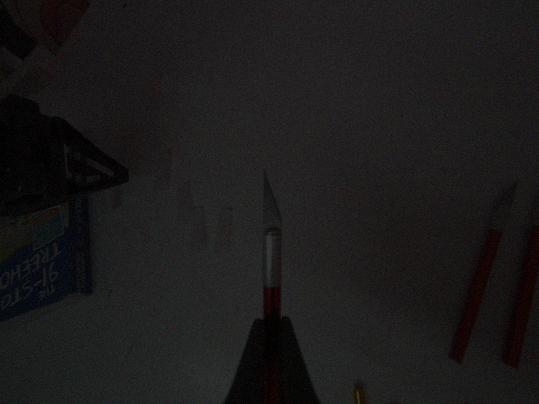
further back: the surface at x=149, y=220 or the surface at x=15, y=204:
The surface at x=149, y=220
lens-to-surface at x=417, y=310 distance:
17 cm
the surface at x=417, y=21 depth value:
24 cm
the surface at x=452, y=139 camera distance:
20 cm
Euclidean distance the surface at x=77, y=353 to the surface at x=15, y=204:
15 cm
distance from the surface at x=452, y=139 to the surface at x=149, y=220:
31 cm
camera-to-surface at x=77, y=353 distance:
23 cm
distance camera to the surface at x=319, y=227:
21 cm
